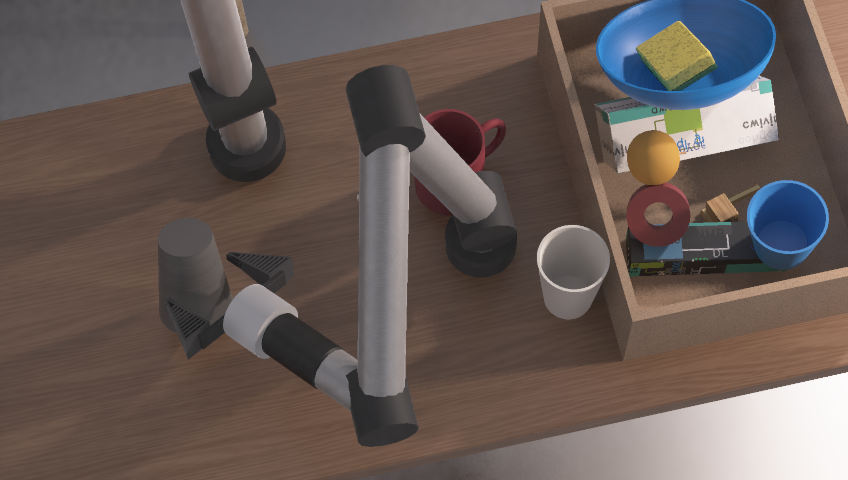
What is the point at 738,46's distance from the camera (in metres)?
1.969

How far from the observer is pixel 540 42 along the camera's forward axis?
2.040 metres

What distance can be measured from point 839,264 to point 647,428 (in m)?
0.699

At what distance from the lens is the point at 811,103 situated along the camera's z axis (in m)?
2.019

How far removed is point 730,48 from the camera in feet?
6.480

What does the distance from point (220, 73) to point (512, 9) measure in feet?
3.757

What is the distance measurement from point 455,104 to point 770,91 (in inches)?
14.51

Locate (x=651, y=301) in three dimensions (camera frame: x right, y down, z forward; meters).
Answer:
(0.255, 0.069, 1.950)

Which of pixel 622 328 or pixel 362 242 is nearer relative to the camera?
pixel 362 242

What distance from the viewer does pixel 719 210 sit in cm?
196.1

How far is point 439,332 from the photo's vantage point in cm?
194.4

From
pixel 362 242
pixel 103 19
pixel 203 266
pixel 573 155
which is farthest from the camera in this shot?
pixel 103 19

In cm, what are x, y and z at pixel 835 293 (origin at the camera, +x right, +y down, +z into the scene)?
(44.4, 5.8, 187.4)

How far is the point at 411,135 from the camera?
1.623 meters

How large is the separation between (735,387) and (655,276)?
0.508ft

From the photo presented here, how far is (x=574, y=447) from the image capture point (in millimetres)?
2591

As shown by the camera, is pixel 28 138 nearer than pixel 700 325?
No
